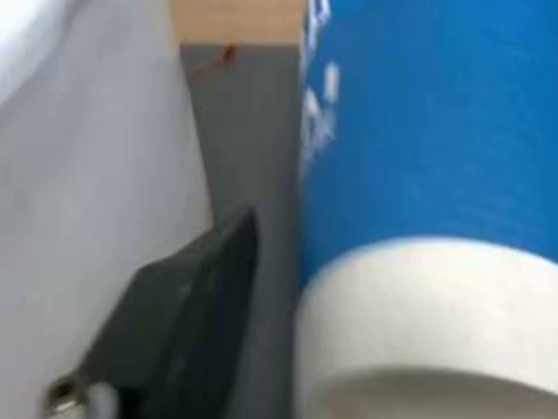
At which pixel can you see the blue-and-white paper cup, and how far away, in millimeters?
(457, 139), 100 millimeters

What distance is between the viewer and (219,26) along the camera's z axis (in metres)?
0.29

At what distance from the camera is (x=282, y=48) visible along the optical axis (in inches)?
10.21

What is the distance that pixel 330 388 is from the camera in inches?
4.12

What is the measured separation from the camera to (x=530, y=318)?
3.47 inches

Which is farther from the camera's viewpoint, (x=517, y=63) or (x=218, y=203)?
(x=218, y=203)

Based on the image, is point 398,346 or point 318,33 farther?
point 318,33

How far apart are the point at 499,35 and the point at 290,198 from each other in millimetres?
108

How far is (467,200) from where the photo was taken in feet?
0.31

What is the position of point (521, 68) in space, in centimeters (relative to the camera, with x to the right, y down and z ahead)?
(4.8, -2.1, 10.3)

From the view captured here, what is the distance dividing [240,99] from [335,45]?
12.3 centimetres

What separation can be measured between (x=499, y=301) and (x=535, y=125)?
0.095 feet

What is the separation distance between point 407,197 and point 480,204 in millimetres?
13

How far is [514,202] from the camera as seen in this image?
0.309 ft

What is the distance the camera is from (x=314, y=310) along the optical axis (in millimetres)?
109

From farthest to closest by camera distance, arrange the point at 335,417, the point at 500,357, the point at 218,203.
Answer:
the point at 218,203, the point at 335,417, the point at 500,357

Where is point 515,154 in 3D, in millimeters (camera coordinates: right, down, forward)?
(44, -8, 97)

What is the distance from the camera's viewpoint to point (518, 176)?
9.6 centimetres
